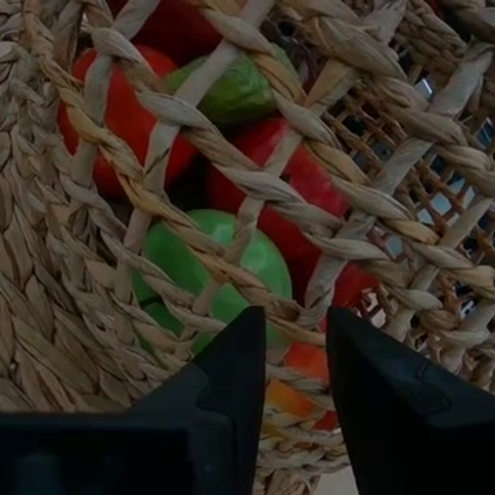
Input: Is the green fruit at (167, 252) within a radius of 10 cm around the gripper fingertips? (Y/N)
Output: Y
